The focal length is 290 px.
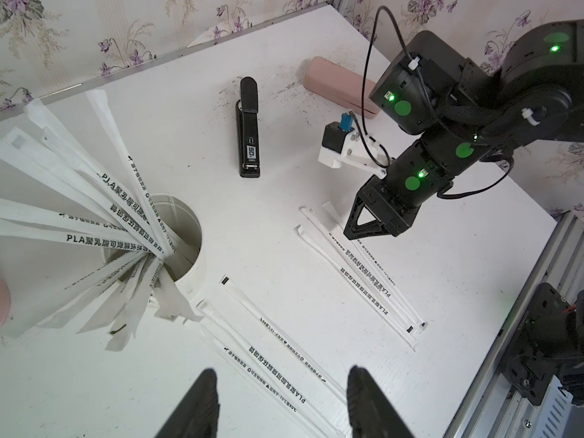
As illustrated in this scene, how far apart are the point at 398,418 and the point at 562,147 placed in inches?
30.11

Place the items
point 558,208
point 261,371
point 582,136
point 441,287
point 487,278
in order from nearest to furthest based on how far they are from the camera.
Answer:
point 582,136 < point 261,371 < point 441,287 < point 487,278 < point 558,208

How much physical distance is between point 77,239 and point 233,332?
20.3 centimetres

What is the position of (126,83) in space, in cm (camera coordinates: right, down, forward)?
(-27.9, -21.3, 48.0)

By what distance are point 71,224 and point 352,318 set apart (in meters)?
0.348

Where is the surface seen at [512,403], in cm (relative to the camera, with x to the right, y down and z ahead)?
(32.4, 25.4, 42.0)

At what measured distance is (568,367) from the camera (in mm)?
455

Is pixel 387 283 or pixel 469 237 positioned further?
pixel 469 237

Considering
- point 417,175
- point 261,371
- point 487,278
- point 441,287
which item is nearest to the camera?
point 417,175

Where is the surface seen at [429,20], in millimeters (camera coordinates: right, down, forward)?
(309, -420, 650)

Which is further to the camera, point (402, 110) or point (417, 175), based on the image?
point (417, 175)

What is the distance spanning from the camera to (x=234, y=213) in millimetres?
433

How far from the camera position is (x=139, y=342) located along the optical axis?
0.338 metres

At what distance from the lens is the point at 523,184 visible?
67.7 centimetres

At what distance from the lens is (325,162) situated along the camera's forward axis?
373mm

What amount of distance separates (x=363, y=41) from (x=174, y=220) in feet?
2.049

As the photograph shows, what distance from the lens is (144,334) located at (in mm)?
343

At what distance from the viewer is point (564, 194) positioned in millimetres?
630

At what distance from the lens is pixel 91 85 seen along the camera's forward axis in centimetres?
47.4

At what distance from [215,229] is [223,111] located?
21.3cm

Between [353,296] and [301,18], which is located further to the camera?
[301,18]

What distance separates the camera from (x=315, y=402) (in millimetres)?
357

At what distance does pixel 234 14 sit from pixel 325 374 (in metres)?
0.657
